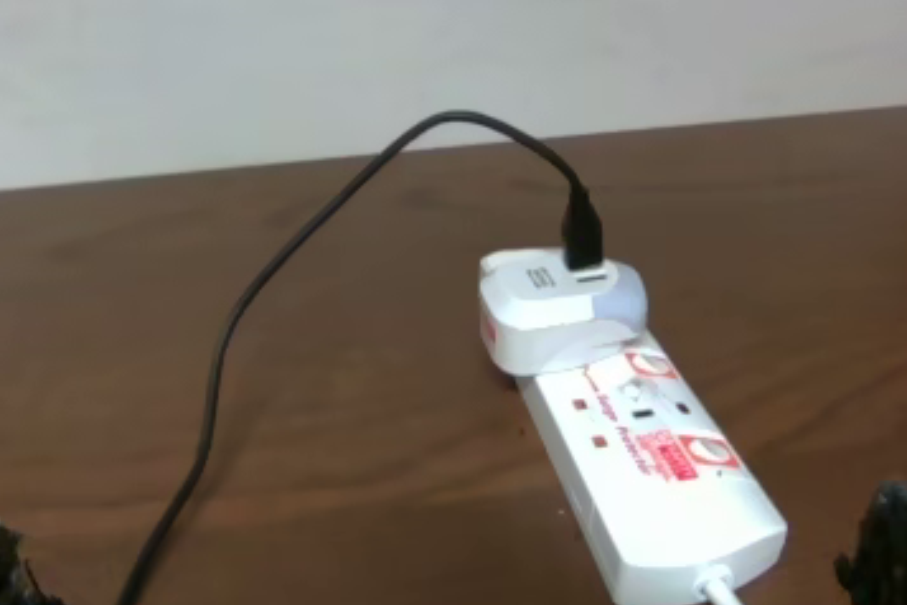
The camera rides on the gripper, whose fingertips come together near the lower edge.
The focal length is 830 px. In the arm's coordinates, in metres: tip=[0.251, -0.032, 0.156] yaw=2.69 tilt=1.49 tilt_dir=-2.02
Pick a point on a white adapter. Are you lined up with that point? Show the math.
White adapter: at (555, 306)
Where the gripper would land if lowered vertically: below the picture
Error right in the picture ≈ 0.054 m
Error up in the picture ≈ 0.232 m
Picture right, in the arm's axes = (cos(yaw), sin(yaw)) = (cos(2.69), sin(2.69)) = (-0.900, 0.436)
Picture up, in the arm's axes = (-sin(yaw), cos(yaw)) = (-0.436, -0.900)
Move = error right · picture right + error up · picture up = 0.054 · (-0.900, 0.436) + 0.232 · (-0.436, -0.900) = (-0.150, -0.185) m
Goal = tip + move = (0.251, -0.032) + (-0.150, -0.185) = (0.101, -0.217) m
Distance to move = √((-0.150)² + (-0.185)²) = 0.238 m
Lined up (within 0.02 m)? 0.238 ≥ 0.02, so no
